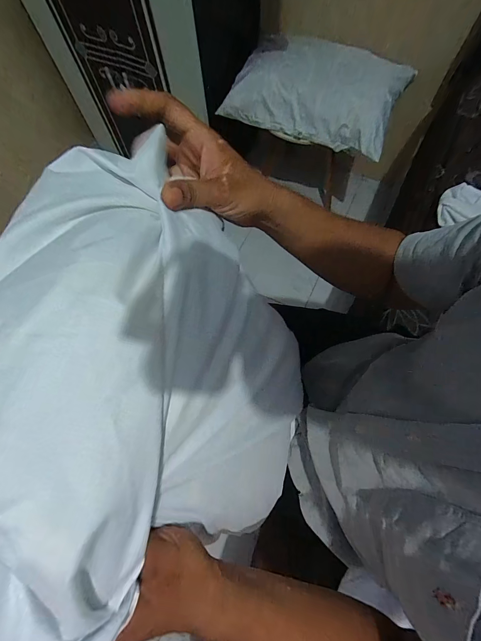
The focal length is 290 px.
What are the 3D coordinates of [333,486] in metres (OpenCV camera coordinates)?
(0.124, 0.223, 0.393)

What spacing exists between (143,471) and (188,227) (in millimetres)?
183

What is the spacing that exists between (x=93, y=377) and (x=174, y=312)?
6.8 centimetres

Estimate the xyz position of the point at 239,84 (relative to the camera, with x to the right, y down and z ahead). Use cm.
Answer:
(-0.5, -81.2, 101.6)

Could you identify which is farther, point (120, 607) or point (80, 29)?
point (80, 29)

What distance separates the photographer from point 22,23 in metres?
1.040

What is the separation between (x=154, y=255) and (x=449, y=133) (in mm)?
1021

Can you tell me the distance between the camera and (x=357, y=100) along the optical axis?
0.922 metres

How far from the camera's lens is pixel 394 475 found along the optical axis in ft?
1.001

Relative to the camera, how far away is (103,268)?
17.2 centimetres

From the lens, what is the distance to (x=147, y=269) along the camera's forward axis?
0.617ft

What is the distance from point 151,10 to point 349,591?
4.569ft

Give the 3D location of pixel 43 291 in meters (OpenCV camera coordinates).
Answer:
(-0.106, -0.015, 0.158)

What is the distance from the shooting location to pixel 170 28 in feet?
2.765

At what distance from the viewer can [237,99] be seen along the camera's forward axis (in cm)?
103.2

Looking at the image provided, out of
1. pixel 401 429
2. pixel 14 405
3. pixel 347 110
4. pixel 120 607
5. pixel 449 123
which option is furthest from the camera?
pixel 347 110

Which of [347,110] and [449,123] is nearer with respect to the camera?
[449,123]

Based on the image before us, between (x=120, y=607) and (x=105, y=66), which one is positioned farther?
(x=105, y=66)

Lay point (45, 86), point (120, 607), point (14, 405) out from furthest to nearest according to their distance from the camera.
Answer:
point (45, 86) → point (120, 607) → point (14, 405)

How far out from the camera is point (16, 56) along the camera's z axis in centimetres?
114.1

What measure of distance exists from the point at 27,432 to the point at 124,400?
0.135 ft

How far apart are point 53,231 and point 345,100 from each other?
3.466ft

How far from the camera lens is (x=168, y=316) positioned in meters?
0.191
